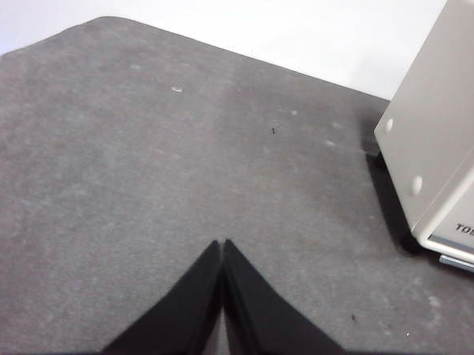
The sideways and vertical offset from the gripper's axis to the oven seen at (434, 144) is 18.5 cm right and 2.8 cm down.
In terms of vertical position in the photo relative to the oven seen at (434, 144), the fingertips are further down.
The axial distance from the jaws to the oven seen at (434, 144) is 20.4 cm.
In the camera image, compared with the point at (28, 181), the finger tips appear lower.
